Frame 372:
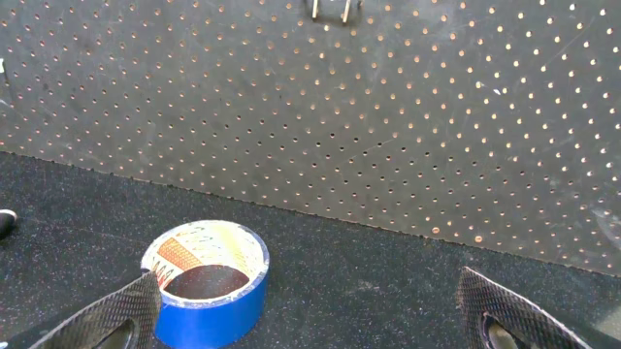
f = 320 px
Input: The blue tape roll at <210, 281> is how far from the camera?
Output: Estimated at 280 mm.
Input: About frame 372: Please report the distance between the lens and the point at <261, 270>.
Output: The point at <261, 270> sits about 243 mm away.
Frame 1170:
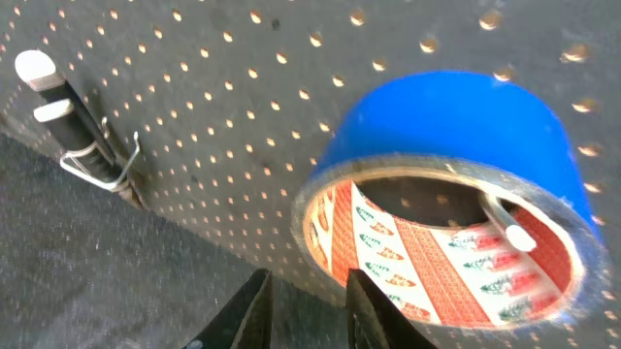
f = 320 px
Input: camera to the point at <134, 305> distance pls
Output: I'd say 272 mm.
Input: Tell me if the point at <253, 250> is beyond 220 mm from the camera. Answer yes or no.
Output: yes
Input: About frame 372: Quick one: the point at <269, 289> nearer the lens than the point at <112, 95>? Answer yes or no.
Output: yes
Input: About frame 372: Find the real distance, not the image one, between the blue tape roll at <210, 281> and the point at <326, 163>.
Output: It comes to 169 mm.
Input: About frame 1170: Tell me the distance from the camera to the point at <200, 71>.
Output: Its depth is about 158 mm.
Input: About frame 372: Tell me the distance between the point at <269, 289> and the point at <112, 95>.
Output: Roughly 273 mm in a straight line.
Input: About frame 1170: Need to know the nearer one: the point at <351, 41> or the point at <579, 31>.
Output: I'd say the point at <579, 31>.
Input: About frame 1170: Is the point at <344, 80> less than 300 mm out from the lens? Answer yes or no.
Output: yes
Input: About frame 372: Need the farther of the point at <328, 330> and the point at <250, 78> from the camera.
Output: It would be the point at <250, 78>.
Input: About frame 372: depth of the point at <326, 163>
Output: 355 mm.
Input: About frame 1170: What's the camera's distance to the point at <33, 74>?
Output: That's 168 mm.
